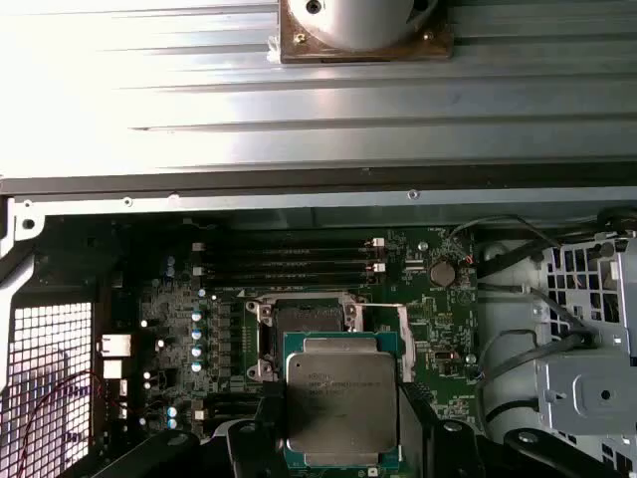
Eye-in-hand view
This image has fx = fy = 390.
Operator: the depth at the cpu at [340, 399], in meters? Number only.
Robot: 0.152
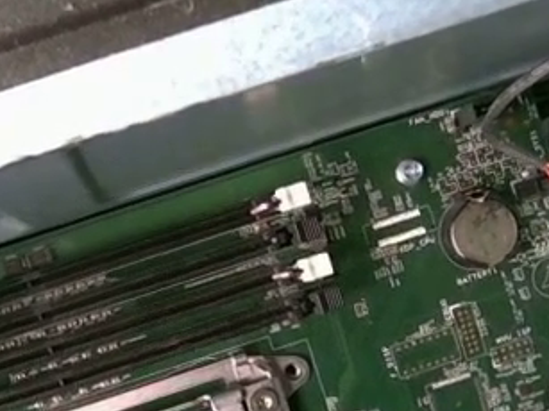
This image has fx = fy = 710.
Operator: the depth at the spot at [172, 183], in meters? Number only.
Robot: 0.203
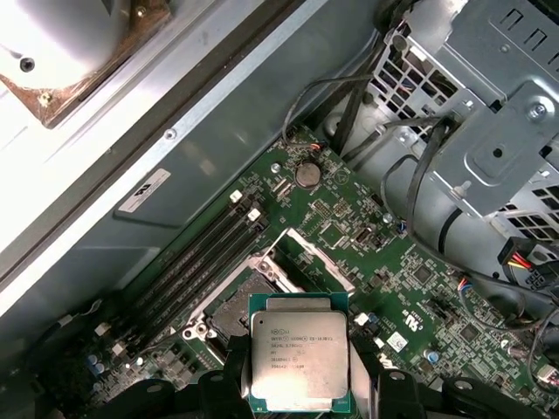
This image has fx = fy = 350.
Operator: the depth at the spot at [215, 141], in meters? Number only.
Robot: 0.200
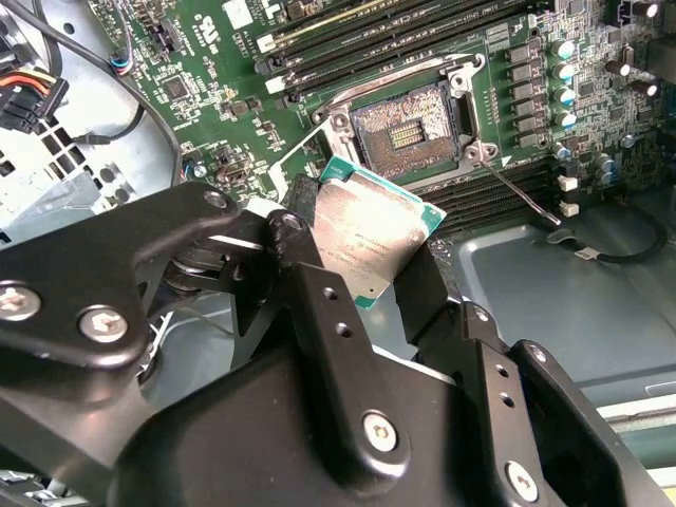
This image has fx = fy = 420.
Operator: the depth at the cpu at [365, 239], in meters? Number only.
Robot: 0.146
